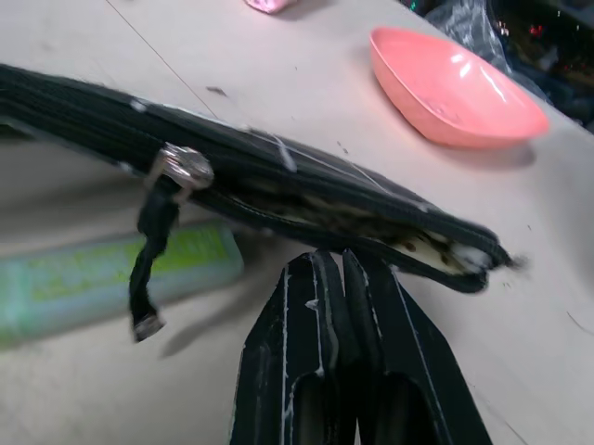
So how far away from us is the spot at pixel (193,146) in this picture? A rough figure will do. Looks like 3 in.
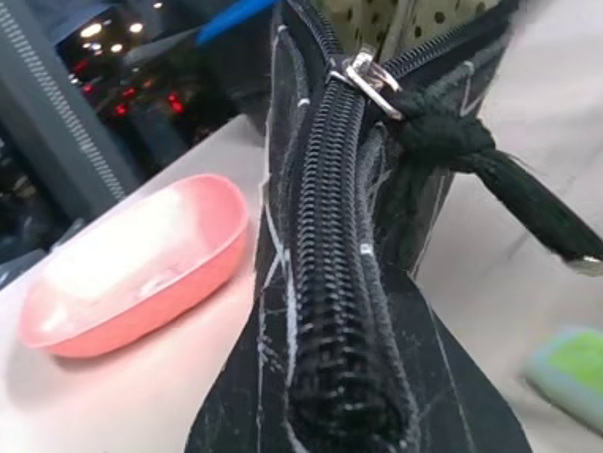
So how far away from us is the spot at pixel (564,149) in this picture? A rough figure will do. Looks like 12 in.
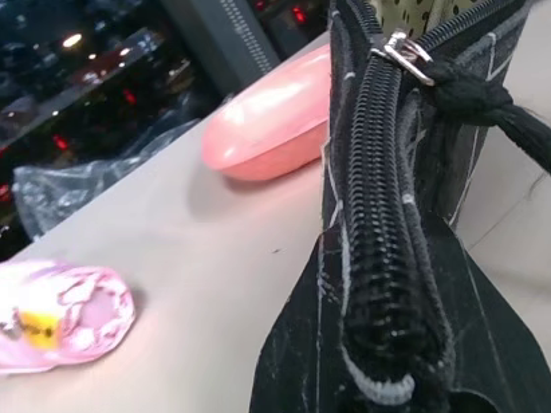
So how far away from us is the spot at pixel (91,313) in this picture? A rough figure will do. Looks like 11 in.
